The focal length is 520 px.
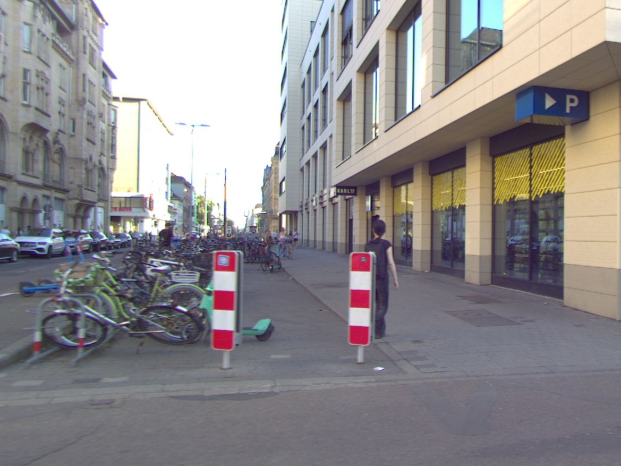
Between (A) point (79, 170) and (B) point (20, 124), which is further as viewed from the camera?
(A) point (79, 170)

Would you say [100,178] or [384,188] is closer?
[384,188]

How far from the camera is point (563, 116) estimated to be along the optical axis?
9.11 meters

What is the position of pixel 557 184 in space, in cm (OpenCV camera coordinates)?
(508, -96, 1014)

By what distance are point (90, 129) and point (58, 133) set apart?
664 centimetres

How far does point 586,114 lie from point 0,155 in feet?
144

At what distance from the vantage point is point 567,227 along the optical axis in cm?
918

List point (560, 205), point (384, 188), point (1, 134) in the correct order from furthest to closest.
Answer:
point (1, 134) → point (384, 188) → point (560, 205)

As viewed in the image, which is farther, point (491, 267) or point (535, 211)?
point (535, 211)

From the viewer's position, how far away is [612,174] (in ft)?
26.1

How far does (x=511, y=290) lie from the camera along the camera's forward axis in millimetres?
11075

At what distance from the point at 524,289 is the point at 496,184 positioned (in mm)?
3099

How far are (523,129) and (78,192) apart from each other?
173ft

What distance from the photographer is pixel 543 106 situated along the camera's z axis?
8.59 meters

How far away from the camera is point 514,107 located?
902 centimetres

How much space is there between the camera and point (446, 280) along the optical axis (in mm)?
13675

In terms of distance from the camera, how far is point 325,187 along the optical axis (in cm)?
3779

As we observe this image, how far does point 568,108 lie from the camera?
860 cm

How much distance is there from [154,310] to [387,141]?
1196 cm

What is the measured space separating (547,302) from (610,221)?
2.08 meters

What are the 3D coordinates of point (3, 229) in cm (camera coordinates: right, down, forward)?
(-2067, -24, 3930)

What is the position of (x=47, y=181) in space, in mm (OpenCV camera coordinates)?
(-23203, -4443, 50970)

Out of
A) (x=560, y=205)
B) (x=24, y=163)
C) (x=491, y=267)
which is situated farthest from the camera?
(x=24, y=163)
